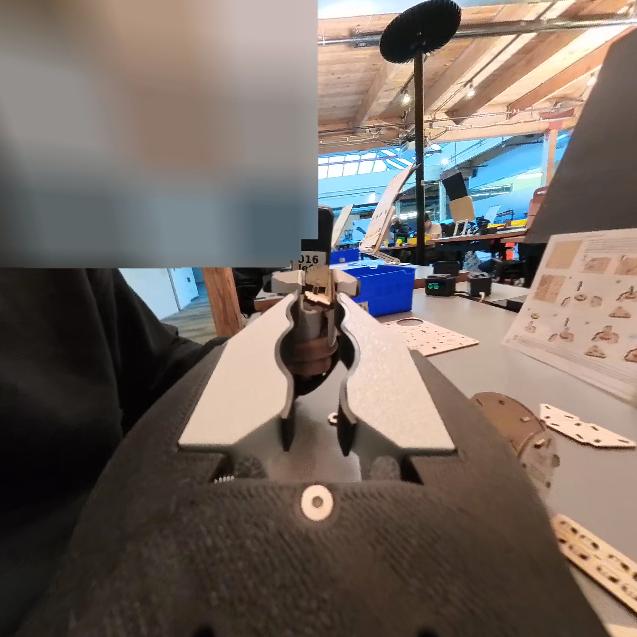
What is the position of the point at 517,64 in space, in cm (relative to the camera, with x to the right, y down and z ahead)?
(313.8, -400.7, 421.6)

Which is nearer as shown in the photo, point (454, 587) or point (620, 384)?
point (454, 587)

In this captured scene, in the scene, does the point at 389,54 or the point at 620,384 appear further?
the point at 389,54

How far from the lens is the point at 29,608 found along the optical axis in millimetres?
176

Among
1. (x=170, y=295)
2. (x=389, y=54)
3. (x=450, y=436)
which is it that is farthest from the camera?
(x=170, y=295)

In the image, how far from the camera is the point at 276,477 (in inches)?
8.85

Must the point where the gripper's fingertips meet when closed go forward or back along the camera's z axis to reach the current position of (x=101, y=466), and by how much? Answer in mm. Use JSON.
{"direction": "forward", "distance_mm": 98}

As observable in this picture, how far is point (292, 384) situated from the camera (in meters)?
0.079

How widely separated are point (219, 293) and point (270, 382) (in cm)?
206.3

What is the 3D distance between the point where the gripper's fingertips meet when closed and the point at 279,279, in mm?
51

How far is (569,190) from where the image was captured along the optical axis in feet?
1.249

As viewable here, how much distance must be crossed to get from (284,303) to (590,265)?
0.401 meters

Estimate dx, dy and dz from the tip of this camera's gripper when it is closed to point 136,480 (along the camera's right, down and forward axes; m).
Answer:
(-0.039, 0.049, -0.096)

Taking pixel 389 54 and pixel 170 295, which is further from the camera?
pixel 170 295

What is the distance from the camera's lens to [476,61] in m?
3.733

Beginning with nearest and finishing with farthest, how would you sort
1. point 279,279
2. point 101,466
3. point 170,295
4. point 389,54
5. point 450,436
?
point 450,436 < point 279,279 < point 101,466 < point 389,54 < point 170,295

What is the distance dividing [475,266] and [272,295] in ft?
10.943

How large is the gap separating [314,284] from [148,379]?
0.298 metres

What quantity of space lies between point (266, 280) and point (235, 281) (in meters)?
2.202

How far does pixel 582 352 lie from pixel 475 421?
1.151ft

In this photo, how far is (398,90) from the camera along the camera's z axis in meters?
4.444

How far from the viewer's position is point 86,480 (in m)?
0.237

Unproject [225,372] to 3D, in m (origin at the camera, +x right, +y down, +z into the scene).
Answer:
(-0.029, 0.017, 0.083)

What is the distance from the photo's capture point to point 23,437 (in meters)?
0.193

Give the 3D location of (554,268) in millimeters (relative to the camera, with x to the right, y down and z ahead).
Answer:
(322, -69, 365)

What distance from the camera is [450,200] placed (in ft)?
8.901

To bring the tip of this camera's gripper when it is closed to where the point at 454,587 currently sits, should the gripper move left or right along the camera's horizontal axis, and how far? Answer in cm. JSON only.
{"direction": "right", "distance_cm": 2.1}
